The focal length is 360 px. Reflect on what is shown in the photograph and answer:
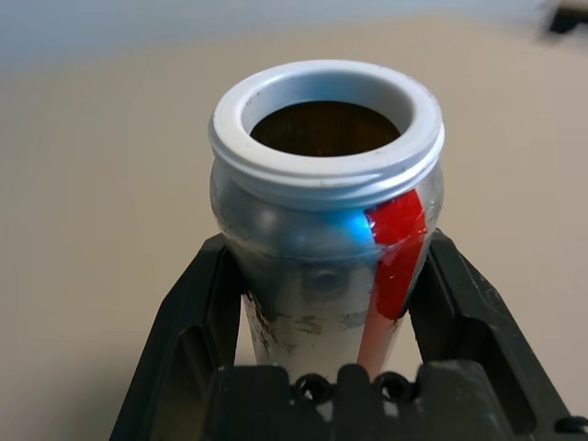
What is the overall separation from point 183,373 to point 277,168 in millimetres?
47

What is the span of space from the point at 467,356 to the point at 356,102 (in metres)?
0.07

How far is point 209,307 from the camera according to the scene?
3.23 inches

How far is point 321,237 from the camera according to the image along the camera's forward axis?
0.232ft

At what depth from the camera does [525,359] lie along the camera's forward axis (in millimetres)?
67

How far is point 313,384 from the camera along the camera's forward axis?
63 millimetres

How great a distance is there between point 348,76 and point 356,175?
3.8cm

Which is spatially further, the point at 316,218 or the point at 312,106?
the point at 312,106

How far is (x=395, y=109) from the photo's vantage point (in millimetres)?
86

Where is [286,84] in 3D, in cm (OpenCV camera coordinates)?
(-0.2, -3.5, 9.1)

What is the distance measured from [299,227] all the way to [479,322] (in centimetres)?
4.2

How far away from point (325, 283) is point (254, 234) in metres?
0.02

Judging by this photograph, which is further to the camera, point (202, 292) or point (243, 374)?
point (202, 292)

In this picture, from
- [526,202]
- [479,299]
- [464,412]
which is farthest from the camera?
[526,202]

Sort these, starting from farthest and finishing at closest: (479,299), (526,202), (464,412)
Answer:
(526,202)
(479,299)
(464,412)

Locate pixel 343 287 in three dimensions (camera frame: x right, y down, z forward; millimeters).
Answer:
(11, 14, 79)

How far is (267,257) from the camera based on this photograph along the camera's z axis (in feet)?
0.26

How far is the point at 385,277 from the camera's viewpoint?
81 millimetres

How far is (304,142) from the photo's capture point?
0.337 feet

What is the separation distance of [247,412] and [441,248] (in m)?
0.06

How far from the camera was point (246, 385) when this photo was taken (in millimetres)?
60

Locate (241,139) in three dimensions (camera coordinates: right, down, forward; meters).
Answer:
(-0.011, -0.017, 0.072)
